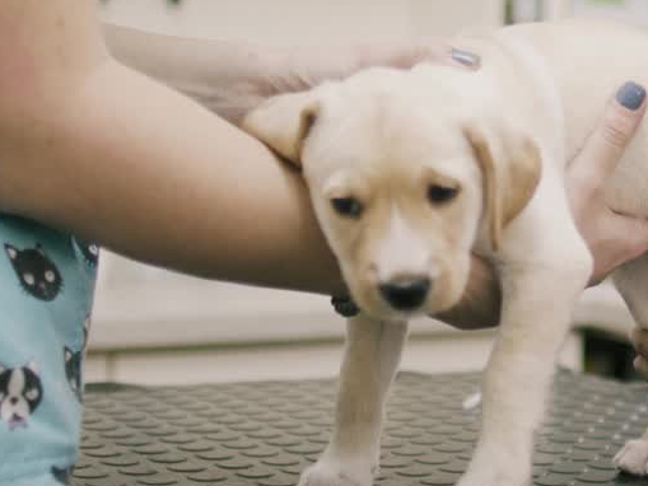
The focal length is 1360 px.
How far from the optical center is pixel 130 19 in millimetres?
2532

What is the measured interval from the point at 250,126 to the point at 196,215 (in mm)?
117

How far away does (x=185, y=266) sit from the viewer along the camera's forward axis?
2.43 feet

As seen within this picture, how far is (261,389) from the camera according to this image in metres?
1.42

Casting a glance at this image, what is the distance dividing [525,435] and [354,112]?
0.23 m

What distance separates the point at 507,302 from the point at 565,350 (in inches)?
55.6

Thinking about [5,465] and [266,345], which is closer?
[5,465]

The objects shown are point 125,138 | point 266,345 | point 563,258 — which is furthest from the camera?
point 266,345

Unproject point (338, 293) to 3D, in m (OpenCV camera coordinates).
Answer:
(0.01, 0.03, 0.81)

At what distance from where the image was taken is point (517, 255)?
83cm

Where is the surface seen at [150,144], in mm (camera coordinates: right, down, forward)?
(-85, -49, 690)

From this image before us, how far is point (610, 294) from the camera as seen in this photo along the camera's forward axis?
89.8 inches

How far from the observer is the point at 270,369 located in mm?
2063

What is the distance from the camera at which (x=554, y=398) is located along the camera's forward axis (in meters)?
1.38

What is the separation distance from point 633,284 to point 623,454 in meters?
0.14

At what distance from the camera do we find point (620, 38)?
947 millimetres

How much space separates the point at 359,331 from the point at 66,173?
1.00ft

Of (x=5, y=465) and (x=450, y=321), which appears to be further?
(x=450, y=321)

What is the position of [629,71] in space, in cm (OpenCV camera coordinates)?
(21, -12, 93)

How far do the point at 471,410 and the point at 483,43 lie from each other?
488 mm

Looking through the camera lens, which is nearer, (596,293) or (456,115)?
(456,115)

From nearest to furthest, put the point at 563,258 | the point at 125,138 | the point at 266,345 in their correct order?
the point at 125,138, the point at 563,258, the point at 266,345

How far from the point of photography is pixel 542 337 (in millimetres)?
835
